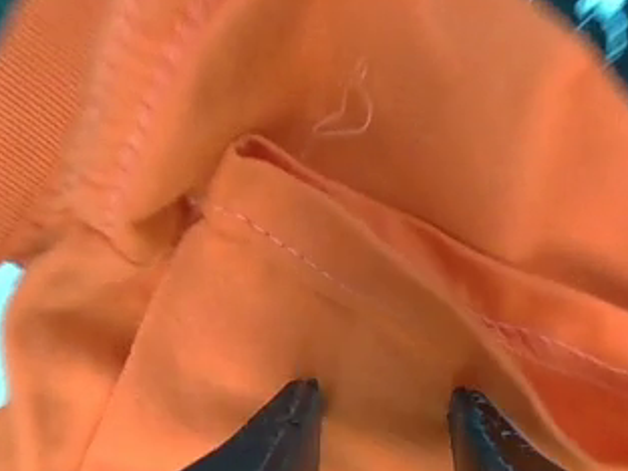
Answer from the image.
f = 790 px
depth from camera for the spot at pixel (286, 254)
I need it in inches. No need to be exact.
5 inches
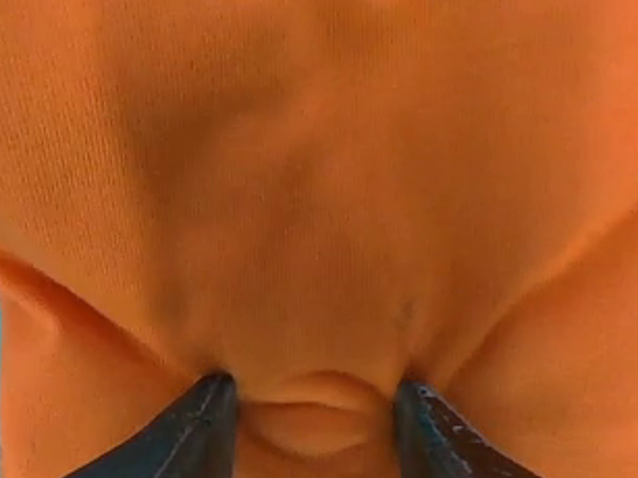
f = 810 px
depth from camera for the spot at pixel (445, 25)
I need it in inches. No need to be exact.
5 inches
